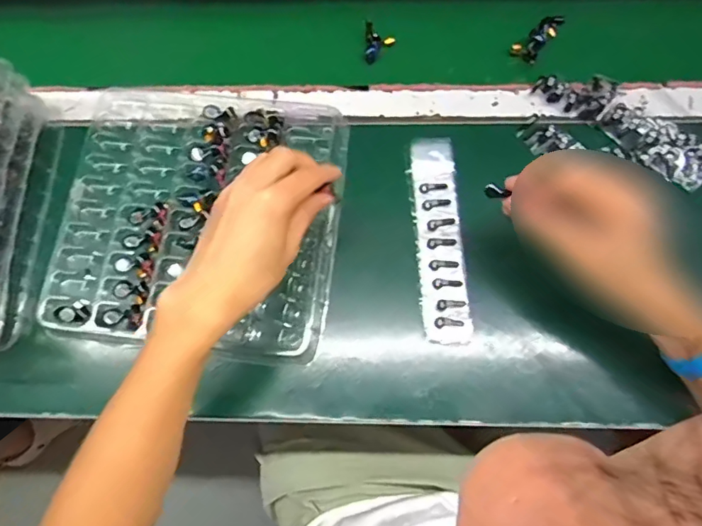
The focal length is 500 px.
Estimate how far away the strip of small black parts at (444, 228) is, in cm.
48.2
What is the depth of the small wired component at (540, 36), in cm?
53.8
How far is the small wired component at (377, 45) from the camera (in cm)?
54.6
